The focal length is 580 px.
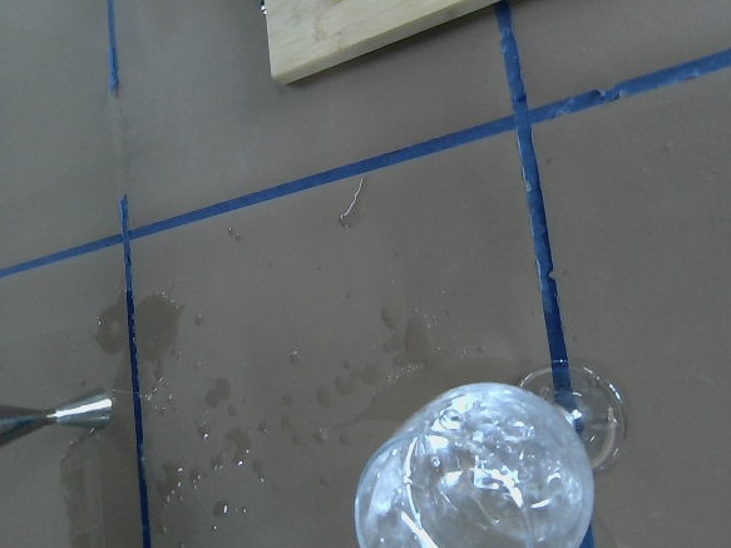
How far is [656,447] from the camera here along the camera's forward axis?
331 mm

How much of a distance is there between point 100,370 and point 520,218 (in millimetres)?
447

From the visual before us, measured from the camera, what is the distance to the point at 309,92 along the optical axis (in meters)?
0.468

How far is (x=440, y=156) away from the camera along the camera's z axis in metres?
0.406

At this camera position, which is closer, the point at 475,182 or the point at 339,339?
the point at 475,182

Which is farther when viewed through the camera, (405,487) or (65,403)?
(65,403)

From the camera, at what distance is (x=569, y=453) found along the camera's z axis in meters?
0.226

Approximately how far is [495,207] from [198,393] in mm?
309

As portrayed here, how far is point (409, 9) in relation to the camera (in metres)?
0.404

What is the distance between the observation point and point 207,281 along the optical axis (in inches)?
20.40

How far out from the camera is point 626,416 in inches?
13.37

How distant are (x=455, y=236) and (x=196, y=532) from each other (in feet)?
1.142

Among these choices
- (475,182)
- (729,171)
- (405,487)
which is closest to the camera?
(405,487)

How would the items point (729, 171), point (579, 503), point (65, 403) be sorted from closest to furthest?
1. point (579, 503)
2. point (729, 171)
3. point (65, 403)

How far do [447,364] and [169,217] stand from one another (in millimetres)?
304

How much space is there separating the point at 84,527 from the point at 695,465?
56.3cm

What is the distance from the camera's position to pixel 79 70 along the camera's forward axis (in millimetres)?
628

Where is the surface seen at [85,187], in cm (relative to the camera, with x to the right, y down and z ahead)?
(-29.6, -9.2, 61.5)

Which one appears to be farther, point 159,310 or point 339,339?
point 159,310

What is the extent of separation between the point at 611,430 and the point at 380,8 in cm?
32.3

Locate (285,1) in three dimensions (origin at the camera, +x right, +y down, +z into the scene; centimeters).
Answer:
(-6.4, -21.8, 46.1)

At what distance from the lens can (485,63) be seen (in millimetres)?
391

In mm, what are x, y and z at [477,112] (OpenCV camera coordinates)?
(76, -110, 393)
